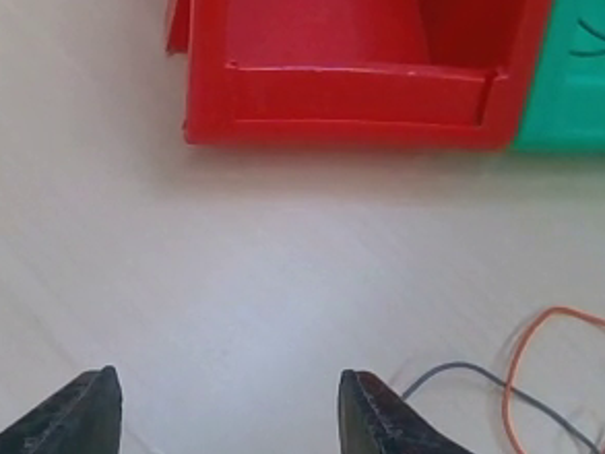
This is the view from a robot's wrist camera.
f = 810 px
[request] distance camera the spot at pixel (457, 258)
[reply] 30.8 cm.
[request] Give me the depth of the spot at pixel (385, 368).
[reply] Its depth is about 28.1 cm.
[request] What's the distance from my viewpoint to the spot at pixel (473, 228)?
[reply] Roughly 31.5 cm.
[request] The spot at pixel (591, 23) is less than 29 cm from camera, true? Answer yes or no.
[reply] no
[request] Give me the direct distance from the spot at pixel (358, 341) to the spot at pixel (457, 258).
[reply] Close to 5.4 cm.
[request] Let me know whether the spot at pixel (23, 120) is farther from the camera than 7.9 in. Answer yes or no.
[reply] yes
